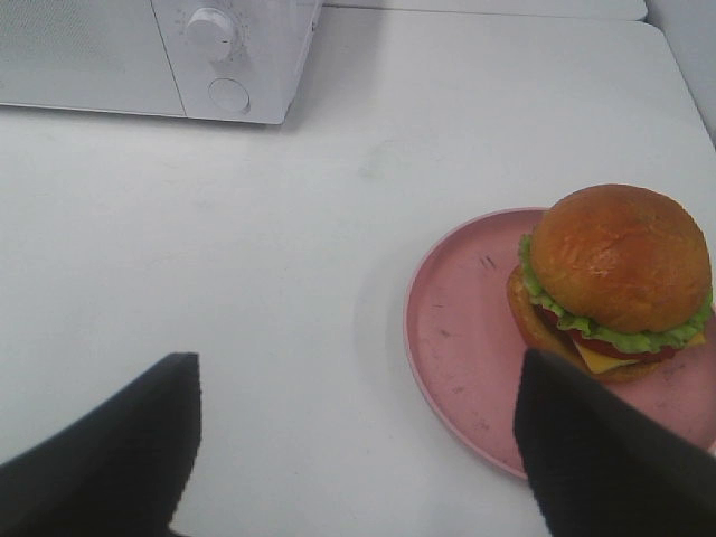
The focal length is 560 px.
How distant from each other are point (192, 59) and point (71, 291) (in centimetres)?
20.8

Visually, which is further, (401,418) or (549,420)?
(401,418)

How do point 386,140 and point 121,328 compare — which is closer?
point 121,328

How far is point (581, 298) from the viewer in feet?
0.981

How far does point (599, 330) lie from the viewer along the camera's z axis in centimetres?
30.9

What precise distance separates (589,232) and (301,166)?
275 mm

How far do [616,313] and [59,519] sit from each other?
0.940 feet

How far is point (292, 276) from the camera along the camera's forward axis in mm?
423

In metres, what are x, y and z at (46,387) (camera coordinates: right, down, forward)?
(-0.202, 0.092, 0.366)

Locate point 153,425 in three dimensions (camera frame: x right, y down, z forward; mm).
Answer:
(-34, 30, 94)

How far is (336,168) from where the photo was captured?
500mm

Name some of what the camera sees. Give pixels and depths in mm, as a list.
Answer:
- burger [616, 281]: 290 mm
- pink plate [458, 335]: 383 mm

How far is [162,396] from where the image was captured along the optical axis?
0.321 feet

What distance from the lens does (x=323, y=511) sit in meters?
0.317

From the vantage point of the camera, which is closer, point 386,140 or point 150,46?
point 150,46

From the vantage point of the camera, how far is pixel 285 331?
39.3 centimetres

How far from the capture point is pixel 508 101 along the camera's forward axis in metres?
0.563

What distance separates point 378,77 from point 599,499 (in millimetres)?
546
